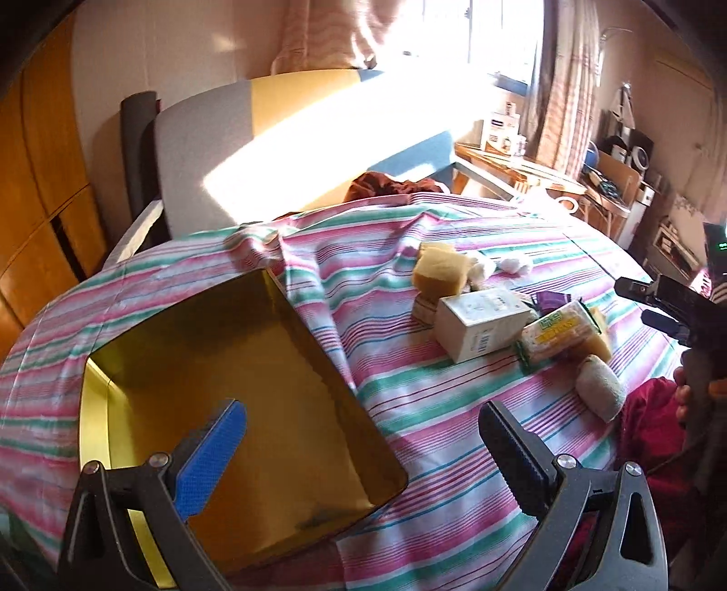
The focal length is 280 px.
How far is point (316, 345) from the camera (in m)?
0.238
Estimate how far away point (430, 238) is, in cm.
47.1
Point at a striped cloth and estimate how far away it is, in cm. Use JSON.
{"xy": [455, 528], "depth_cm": 16.6}
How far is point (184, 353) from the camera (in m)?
0.288
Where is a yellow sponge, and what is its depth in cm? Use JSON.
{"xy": [440, 272], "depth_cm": 29.5}
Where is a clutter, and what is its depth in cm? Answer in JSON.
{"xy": [478, 323], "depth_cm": 25.6}
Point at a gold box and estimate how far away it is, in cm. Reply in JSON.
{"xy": [311, 466], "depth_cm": 21.2}
